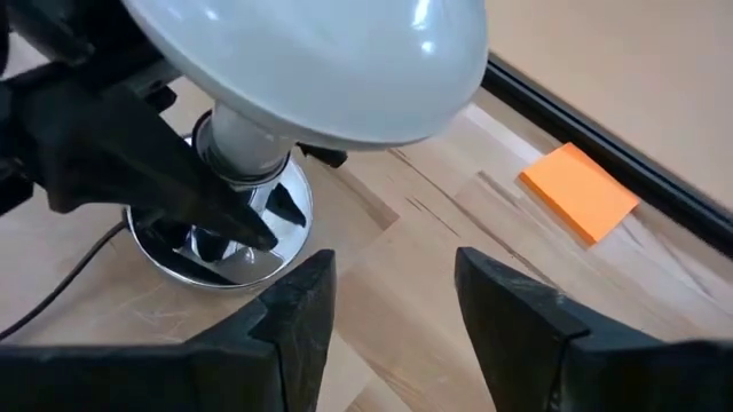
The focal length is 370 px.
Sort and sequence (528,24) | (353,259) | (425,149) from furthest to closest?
(528,24) > (425,149) > (353,259)

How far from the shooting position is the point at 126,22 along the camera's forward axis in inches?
5.20

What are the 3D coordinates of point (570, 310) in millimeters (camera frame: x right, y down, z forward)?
(37, 19, 68)

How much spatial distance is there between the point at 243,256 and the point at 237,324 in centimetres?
16.1

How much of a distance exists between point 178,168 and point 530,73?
40.1cm

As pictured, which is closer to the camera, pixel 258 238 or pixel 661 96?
pixel 258 238

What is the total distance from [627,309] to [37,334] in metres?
0.35

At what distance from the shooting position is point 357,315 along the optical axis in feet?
0.72

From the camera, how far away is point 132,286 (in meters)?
0.20

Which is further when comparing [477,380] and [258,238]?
[477,380]

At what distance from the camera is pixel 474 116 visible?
348 mm

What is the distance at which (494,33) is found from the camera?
1.477ft

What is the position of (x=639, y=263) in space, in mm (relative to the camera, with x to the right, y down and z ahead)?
(208, 44, 284)

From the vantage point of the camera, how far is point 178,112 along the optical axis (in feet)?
0.92

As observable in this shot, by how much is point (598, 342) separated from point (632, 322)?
25.1 cm

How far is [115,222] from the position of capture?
0.22 meters

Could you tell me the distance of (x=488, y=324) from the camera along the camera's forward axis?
90mm
